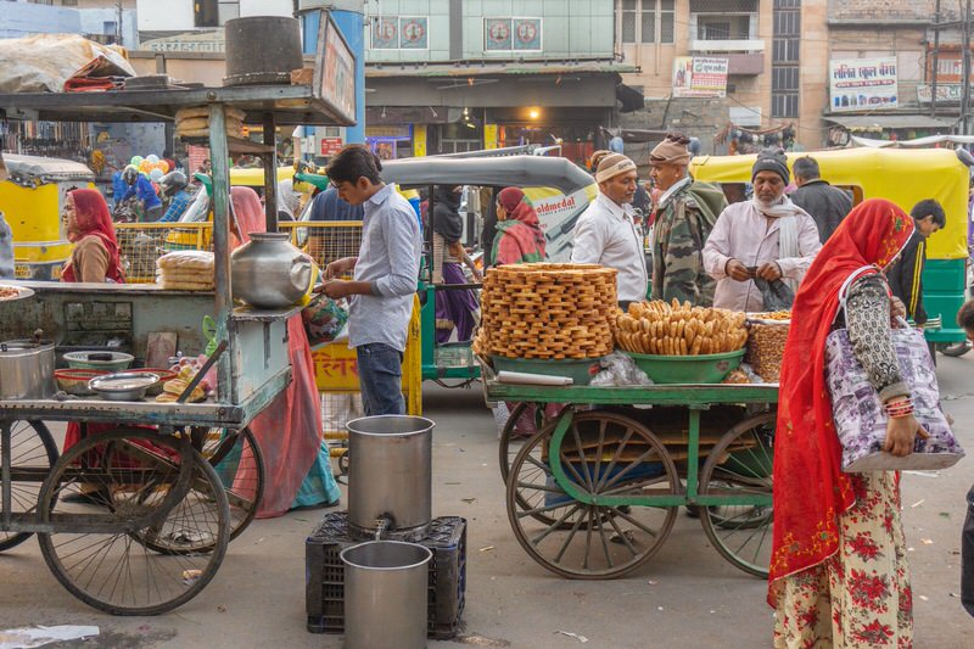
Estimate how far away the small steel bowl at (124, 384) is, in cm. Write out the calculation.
Endpoints: (88, 385), (158, 385)
Actual size ≈ 29.5 cm
Size in pixels = 158 − 88 = 70 px
Focal length ≈ 1030 px
Distance = focal length × actual size ÷ size in pixels = 1030 × 29.5 ÷ 70 = 434.1 cm
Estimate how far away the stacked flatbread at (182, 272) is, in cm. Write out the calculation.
Endpoints: (156, 270), (214, 270)
Actual size ≈ 29.3 cm
Size in pixels = 214 − 156 = 58 px
Distance = focal length × actual size ÷ size in pixels = 1030 × 29.3 ÷ 58 = 520.3 cm
